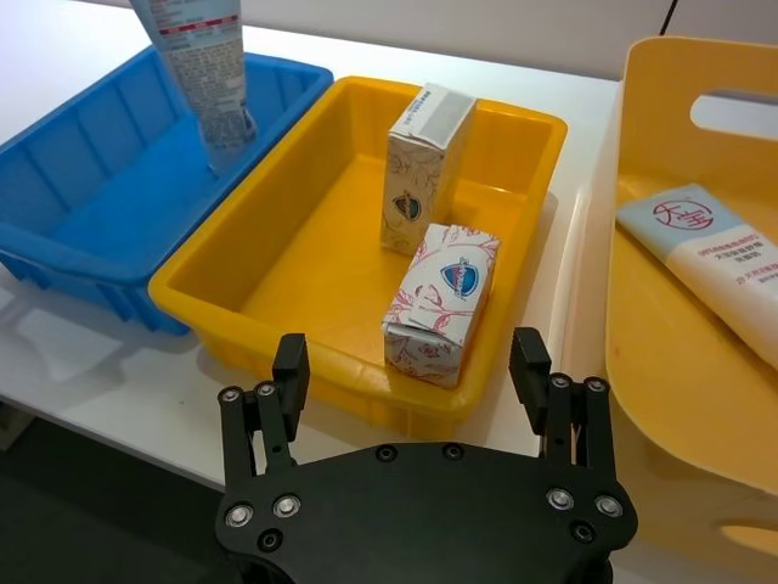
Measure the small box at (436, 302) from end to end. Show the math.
Real size: about 6.9 cm
Edges: (412, 376), (461, 227)
Apparent size = sqrt((461 - 412)^2 + (376 - 227)^2) = 157 px
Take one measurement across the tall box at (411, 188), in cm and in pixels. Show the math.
Real size: about 11.3 cm
Edges: (393, 251), (441, 86)
Apparent size = sqrt((441 - 393)^2 + (251 - 86)^2) = 172 px
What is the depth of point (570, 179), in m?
0.40
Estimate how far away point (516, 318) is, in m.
0.31
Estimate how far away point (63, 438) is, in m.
0.98
